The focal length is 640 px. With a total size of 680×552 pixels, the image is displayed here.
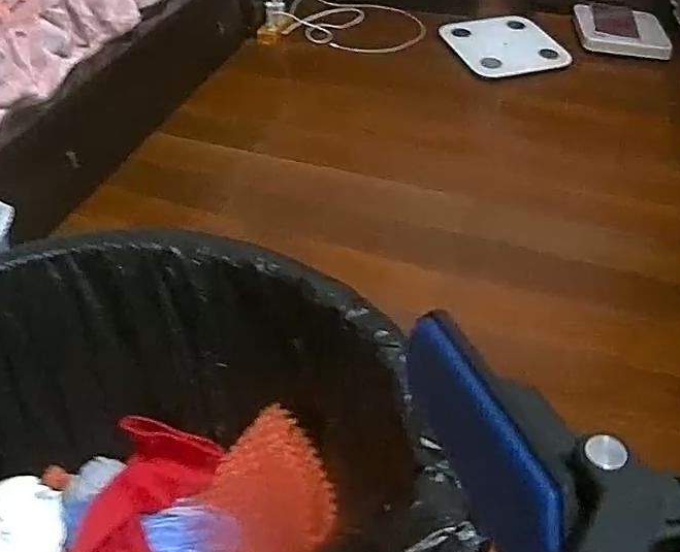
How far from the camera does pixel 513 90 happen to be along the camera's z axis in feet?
4.647

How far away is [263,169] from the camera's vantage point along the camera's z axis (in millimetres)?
1245

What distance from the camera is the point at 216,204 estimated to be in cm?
117.4

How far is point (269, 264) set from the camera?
1.119 ft

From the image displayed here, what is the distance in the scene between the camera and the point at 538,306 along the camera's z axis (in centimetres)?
99.1

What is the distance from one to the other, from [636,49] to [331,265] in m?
1.084

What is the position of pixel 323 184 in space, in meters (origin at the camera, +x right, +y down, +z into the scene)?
(-0.031, -0.175, 1.210)

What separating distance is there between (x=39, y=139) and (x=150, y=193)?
0.263m

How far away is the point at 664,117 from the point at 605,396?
30.87 inches

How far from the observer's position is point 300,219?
1.145m

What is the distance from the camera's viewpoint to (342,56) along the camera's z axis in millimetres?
1551

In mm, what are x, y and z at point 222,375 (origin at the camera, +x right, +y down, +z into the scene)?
(-67, 59, 368)

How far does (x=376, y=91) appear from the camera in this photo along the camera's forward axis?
4.704ft

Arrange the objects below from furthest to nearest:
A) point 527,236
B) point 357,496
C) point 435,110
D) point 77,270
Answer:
1. point 435,110
2. point 527,236
3. point 77,270
4. point 357,496

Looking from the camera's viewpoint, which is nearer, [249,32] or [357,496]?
[357,496]

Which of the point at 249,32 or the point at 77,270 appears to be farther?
the point at 249,32

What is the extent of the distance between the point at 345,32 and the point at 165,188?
29.76 inches

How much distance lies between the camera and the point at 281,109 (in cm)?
138.7

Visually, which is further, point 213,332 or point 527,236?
point 527,236

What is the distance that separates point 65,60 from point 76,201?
0.912ft

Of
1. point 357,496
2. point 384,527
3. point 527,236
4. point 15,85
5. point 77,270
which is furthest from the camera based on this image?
point 527,236

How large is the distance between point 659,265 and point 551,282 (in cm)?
22.2

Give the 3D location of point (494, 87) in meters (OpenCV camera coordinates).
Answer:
(0.382, -0.420, 1.426)
